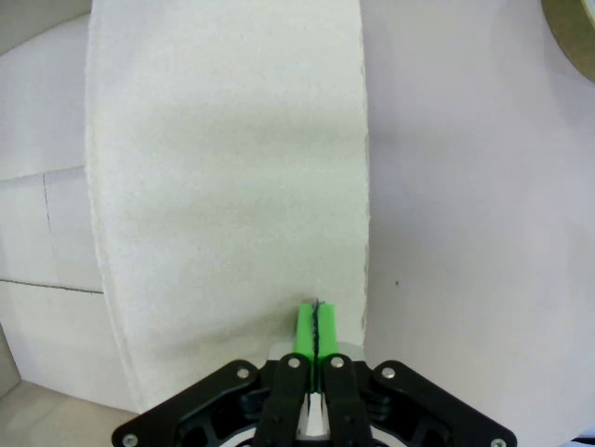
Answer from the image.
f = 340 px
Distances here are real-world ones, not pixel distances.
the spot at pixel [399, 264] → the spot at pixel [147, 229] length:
15.5 cm
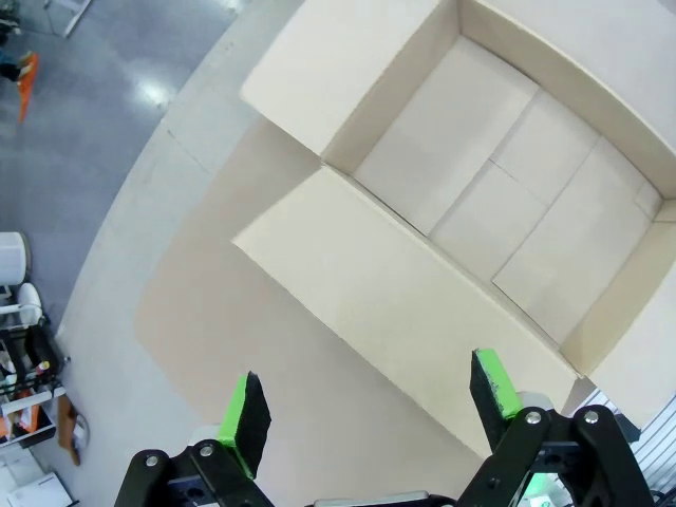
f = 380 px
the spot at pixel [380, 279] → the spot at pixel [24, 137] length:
315.9 cm
